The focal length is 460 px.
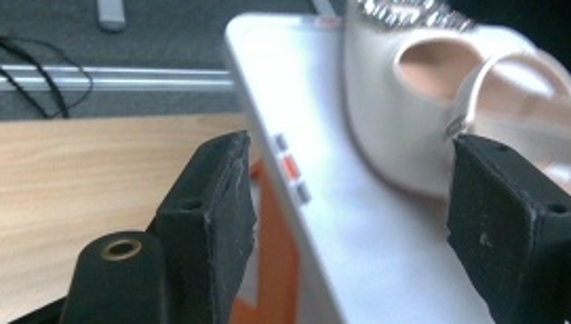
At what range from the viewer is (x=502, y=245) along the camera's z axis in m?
0.081

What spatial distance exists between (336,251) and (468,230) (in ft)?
0.276

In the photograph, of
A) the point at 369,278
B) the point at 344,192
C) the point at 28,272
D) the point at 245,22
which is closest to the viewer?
the point at 369,278

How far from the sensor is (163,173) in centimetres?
37.8

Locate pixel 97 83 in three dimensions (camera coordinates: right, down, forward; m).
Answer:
(-0.483, -0.205, 1.207)

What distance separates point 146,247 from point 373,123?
144 millimetres

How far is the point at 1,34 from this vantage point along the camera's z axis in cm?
121.4

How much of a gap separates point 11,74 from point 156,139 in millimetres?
936

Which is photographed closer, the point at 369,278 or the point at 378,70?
the point at 369,278

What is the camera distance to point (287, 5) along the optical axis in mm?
1704

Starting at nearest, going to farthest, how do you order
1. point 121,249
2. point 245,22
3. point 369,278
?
1. point 121,249
2. point 369,278
3. point 245,22

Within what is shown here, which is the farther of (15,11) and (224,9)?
(224,9)

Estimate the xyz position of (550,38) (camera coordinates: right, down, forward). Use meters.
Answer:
(0.726, -0.337, 1.202)

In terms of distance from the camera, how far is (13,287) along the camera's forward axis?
0.969ft

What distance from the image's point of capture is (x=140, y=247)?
0.072m

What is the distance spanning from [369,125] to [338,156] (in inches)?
0.80

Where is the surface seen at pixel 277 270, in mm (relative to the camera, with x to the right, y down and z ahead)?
(-3, 49, 208)

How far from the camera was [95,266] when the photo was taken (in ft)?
0.224

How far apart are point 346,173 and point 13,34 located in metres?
1.309

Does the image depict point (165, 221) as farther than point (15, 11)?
No

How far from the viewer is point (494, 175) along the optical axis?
0.085 m

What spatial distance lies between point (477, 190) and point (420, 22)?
0.147 meters

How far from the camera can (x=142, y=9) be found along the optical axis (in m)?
1.444
